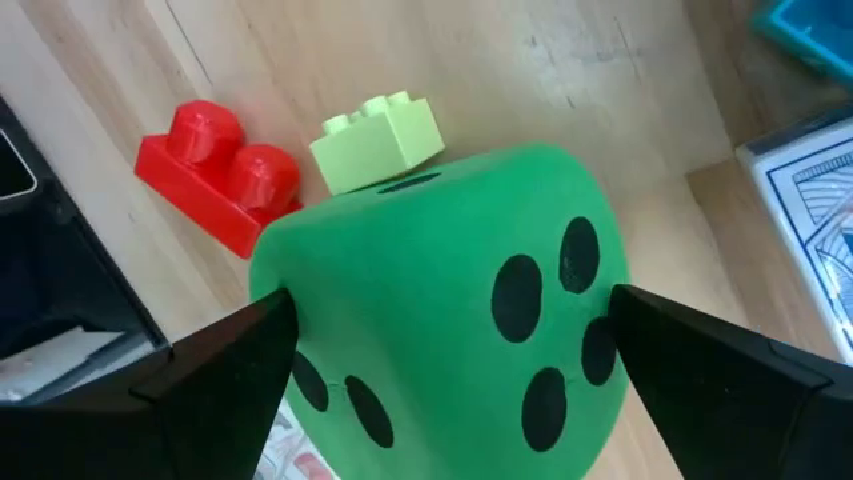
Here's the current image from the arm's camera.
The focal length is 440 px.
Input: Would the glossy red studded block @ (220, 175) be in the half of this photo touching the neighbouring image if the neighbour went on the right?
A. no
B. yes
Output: A.
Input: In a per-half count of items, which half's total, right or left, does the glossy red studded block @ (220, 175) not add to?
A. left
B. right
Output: B.
